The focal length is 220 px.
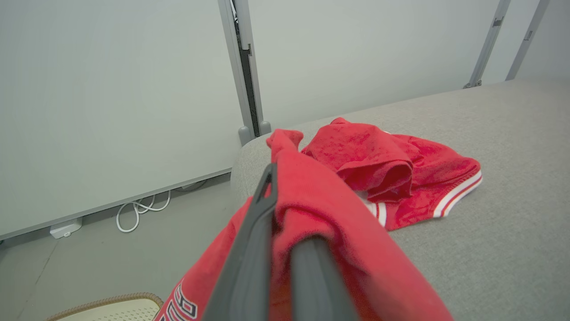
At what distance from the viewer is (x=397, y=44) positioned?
2.585ft

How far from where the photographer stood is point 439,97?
1.915 feet

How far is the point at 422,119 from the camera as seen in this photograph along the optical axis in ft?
1.563

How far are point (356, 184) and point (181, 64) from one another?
1.917 ft

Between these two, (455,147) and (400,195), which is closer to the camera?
(400,195)

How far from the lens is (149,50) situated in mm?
561

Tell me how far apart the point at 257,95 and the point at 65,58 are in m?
0.504

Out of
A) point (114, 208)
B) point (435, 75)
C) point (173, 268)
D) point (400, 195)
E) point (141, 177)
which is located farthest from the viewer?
point (435, 75)

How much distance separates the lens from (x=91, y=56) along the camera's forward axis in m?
0.523

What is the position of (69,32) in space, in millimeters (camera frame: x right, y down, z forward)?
(-502, -296, 480)

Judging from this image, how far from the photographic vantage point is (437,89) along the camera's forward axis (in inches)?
38.90

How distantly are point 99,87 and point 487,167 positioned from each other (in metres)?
0.869

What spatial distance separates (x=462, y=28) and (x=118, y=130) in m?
1.297

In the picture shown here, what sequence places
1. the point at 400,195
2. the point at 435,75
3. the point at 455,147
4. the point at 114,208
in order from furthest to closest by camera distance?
the point at 435,75, the point at 114,208, the point at 455,147, the point at 400,195

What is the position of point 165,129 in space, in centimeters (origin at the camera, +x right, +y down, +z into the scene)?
(-37.5, -9.3, 69.0)

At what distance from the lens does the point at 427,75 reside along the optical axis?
3.022ft

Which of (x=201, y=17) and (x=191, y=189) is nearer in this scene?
(x=201, y=17)

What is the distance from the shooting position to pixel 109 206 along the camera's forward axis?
0.769 metres

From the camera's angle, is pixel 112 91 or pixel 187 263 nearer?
pixel 112 91

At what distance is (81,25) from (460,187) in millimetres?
821

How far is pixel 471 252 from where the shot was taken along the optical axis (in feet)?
0.784

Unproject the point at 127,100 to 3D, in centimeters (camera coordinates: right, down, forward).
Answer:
(-44.2, -16.3, 60.6)

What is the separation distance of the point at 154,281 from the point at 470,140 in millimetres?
844
